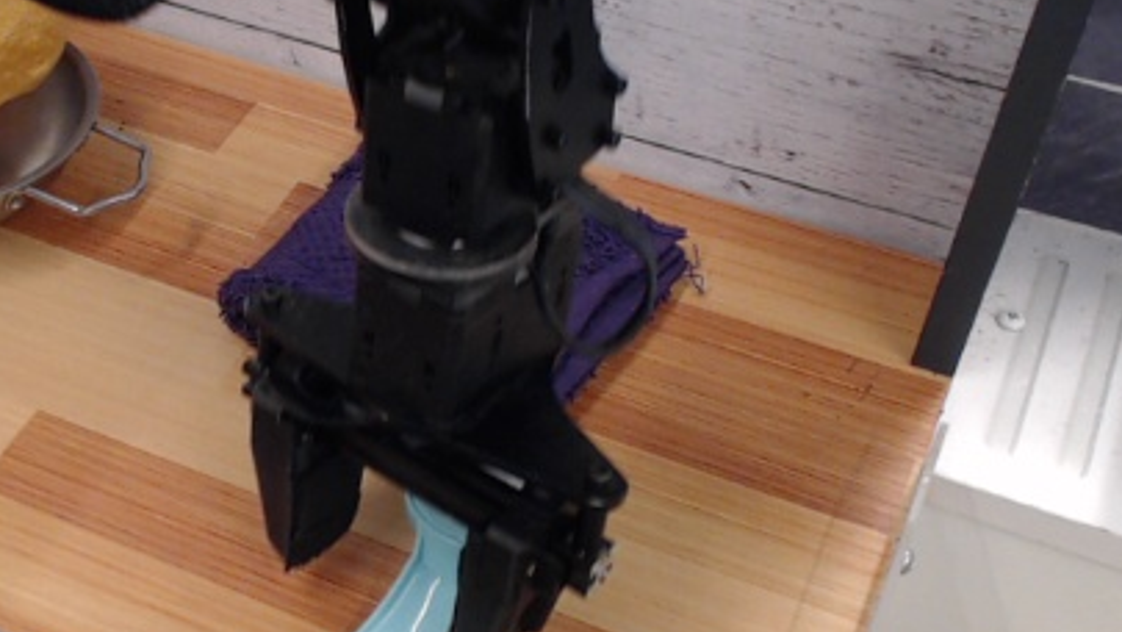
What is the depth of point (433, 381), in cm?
35.5
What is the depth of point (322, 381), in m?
0.399
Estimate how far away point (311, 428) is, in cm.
39.3
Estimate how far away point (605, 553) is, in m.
0.361
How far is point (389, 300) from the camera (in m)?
0.353
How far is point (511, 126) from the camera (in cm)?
32.5
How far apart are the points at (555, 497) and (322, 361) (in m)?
0.061
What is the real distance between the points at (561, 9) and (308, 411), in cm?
12.6
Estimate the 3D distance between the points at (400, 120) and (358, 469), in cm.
12.2
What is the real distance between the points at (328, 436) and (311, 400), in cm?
1.0
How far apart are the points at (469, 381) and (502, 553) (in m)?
0.037
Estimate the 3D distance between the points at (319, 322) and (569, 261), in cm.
6.0
